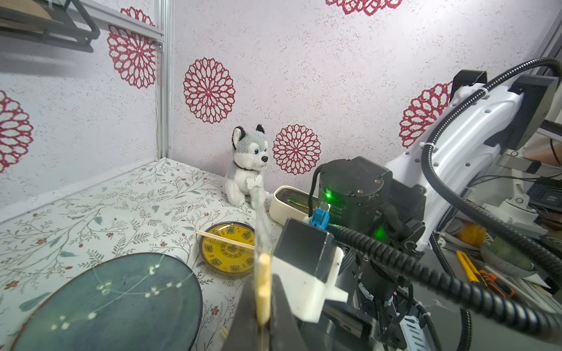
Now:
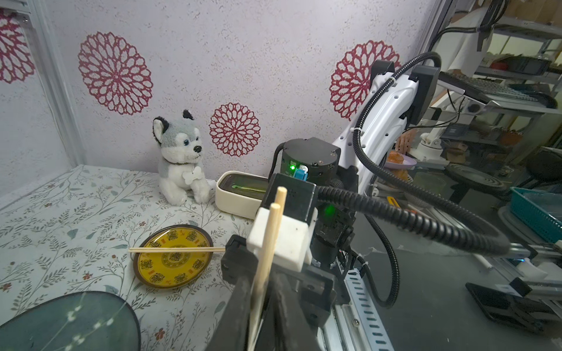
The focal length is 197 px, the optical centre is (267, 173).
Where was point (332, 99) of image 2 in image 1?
[401, 134]
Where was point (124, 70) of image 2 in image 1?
[215, 88]
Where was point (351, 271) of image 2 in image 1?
[409, 317]
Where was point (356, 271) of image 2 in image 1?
[414, 319]
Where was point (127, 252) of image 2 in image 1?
[194, 234]
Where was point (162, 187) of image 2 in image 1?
[226, 187]
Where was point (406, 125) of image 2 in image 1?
moved
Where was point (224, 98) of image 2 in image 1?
[292, 119]
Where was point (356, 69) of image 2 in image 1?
[433, 108]
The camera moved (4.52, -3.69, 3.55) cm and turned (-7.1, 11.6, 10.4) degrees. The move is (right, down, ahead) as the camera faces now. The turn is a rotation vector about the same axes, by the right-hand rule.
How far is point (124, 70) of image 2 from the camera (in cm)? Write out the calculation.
Match in image 1: (215, 88)
Lens distortion: small, but non-square pixels can throw off triangulation
Estimated depth ~ 58.3 cm
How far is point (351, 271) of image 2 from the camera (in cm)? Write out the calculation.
Match in image 1: (409, 317)
Lens distortion: small, but non-square pixels can throw off triangulation
Estimated depth ~ 44.8 cm
